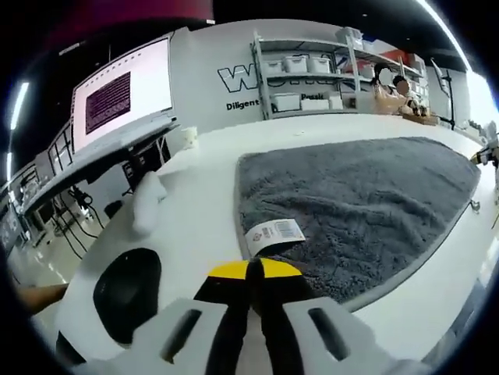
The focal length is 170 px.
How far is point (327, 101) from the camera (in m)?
2.239
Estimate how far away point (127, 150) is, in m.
0.112
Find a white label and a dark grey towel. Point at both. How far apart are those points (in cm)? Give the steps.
White label: at (281, 230), depth ≈ 14.3 cm
Dark grey towel: at (375, 205), depth ≈ 14.5 cm
Offset across the image ≈ 11.1 cm
Depth offset = 14.5 − 14.3 = 0.2 cm
Total distance = √(offset across the image² + depth offset²) = √(11.1² + 0.2²) = 11.1 cm
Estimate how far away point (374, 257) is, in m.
0.094
